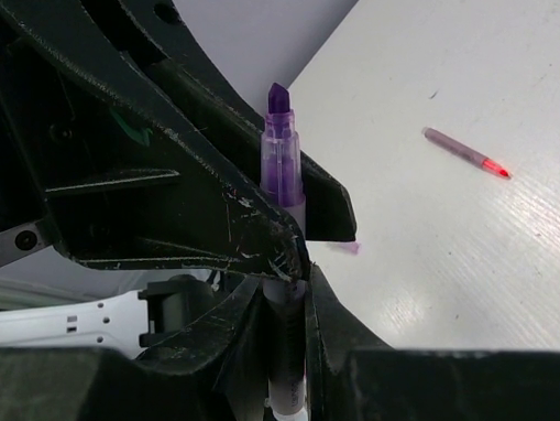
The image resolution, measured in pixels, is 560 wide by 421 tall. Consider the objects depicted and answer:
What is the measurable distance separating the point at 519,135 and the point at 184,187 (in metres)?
0.39

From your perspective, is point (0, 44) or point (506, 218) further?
point (506, 218)

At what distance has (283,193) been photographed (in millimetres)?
94

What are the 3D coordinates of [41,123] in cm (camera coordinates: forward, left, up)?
(12.1, 6.5, 2.3)

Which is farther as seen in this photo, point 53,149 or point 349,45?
point 349,45

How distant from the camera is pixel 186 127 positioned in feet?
0.34

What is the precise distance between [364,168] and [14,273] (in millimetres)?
558

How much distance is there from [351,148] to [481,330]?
0.26m

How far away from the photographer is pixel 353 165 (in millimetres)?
516

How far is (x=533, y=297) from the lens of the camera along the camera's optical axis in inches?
13.41

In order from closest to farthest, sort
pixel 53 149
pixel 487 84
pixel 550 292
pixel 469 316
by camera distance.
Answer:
pixel 53 149 → pixel 550 292 → pixel 469 316 → pixel 487 84

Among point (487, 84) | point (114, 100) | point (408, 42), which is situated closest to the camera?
point (114, 100)

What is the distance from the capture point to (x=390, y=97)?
0.51 m

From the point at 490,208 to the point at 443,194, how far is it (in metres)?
0.05

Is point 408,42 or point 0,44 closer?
point 0,44

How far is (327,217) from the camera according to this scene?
106mm

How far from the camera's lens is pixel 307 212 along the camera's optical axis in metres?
0.11

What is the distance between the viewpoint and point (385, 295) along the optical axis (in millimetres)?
432

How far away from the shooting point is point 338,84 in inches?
22.88

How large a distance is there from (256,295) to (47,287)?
71.8 centimetres

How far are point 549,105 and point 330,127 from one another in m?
0.26

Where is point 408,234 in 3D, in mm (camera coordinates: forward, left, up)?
(437, -132, -24)

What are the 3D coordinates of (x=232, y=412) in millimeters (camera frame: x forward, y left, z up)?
(70, 8, -33)
